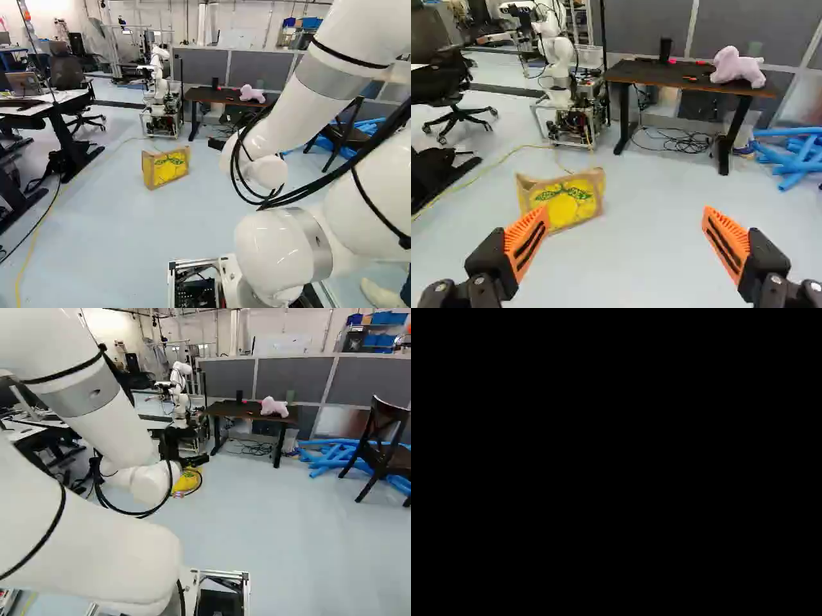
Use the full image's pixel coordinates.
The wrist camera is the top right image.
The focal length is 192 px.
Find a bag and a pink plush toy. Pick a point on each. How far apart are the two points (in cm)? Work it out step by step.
Bag: at (567, 200), depth ≈ 106.3 cm
Pink plush toy: at (737, 65), depth ≈ 106.8 cm
Difference in the image plane ≈ 121.2 cm
Depth difference = 106.8 − 106.3 = 0.5 cm
Total distance = √(difference in the image plane² + depth difference²) = √(121.2² + 0.5²) = 121.2 cm
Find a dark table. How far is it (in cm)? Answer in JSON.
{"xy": [652, 70], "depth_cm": 134.1}
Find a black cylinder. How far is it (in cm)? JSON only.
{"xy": [665, 50], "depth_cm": 143.2}
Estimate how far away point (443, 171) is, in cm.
132.7
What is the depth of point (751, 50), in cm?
131.5
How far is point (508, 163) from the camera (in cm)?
155.0
